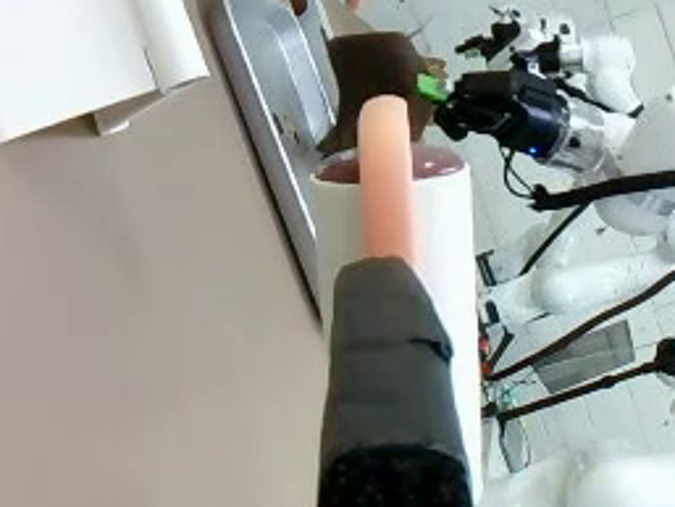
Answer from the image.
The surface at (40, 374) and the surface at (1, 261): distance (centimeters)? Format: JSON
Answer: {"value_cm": 5.4}
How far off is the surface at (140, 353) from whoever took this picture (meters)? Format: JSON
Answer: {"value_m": 0.515}
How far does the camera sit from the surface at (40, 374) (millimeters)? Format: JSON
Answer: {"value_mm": 414}
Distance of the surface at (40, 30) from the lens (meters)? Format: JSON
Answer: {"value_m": 0.450}
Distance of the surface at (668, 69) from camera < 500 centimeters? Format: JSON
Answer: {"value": true}
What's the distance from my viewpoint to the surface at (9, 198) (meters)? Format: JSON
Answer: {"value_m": 0.436}
